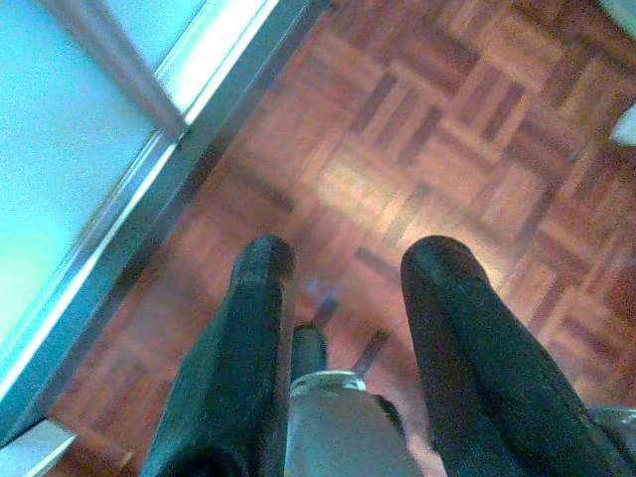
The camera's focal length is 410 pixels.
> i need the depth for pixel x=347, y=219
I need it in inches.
Estimated at 26.1in.
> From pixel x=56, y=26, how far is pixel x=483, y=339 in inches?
roughly 15.2in
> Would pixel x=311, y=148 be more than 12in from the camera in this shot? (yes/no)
yes
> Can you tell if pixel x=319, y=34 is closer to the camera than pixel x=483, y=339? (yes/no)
no
